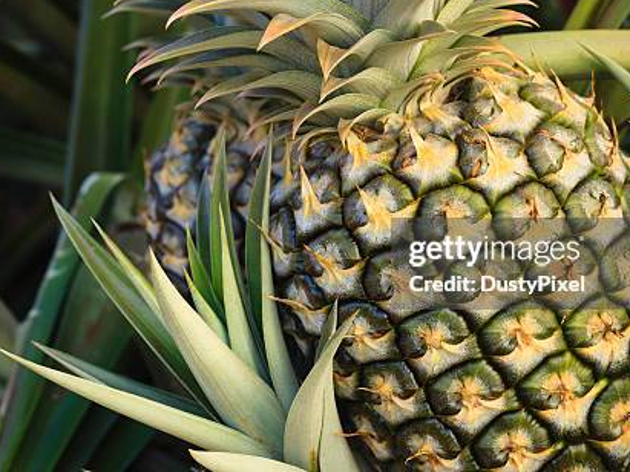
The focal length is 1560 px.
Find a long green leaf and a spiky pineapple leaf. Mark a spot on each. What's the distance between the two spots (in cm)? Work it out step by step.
Long green leaf: pixel (152, 413), depth ≈ 42.2 cm
Spiky pineapple leaf: pixel (267, 282), depth ≈ 44.8 cm
Offset across the image ≈ 4.5 cm
Depth offset = 44.8 − 42.2 = 2.6 cm
Total distance = √(offset across the image² + depth offset²) = √(4.5² + 2.6²) = 5.2 cm
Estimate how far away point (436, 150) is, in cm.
43.6
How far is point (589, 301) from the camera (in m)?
0.44
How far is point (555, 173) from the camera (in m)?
0.44
